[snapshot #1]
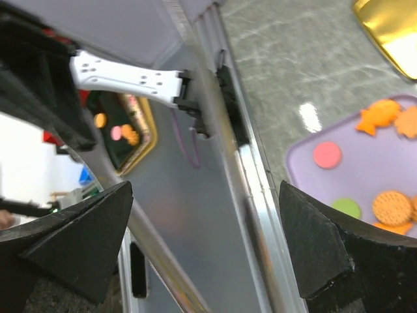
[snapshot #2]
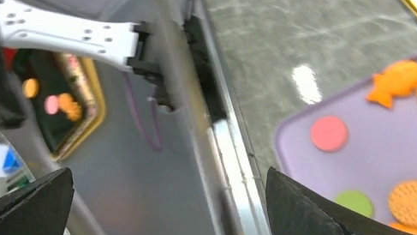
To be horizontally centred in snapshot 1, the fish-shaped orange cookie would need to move left.
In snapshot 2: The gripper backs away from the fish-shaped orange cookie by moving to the left.
